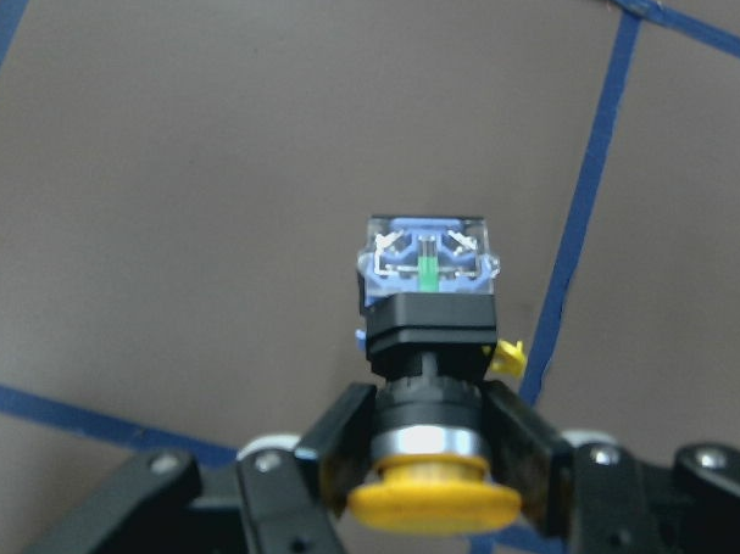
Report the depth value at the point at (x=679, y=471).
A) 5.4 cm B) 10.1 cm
B
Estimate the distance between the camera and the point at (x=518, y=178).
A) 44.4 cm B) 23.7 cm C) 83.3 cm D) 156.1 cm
B
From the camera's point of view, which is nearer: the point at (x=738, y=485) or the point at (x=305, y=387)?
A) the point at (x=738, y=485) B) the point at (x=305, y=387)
A
